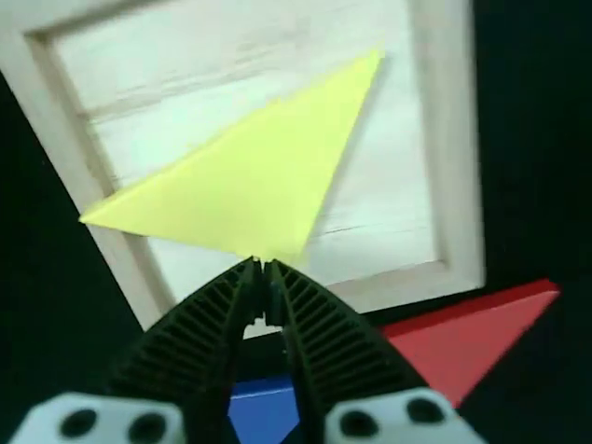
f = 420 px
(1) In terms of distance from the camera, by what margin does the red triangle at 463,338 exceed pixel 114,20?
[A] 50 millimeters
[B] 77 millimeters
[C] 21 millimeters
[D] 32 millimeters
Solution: A
